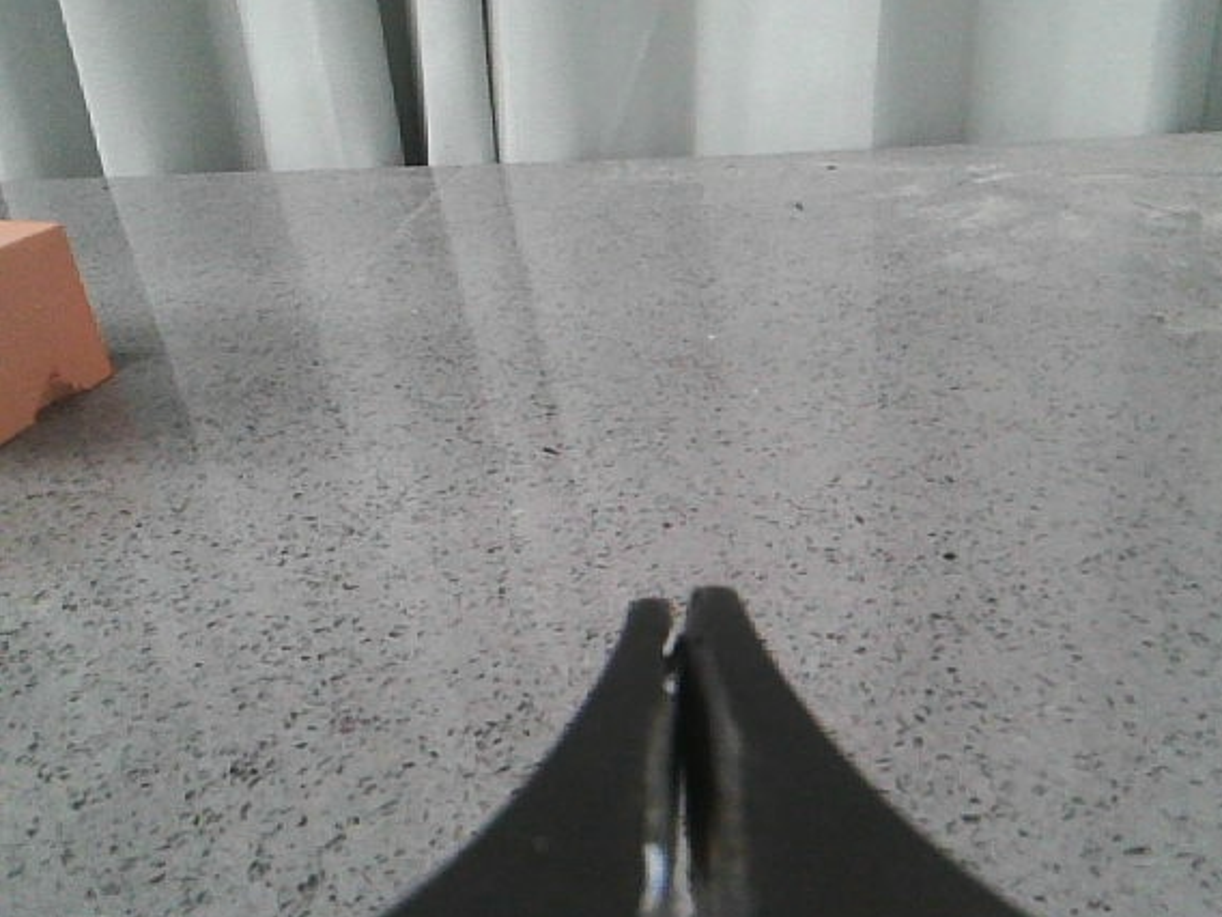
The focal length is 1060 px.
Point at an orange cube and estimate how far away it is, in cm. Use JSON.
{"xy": [52, 356], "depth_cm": 37.2}
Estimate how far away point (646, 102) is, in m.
0.65
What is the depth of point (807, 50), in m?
0.62
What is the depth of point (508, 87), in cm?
63.3
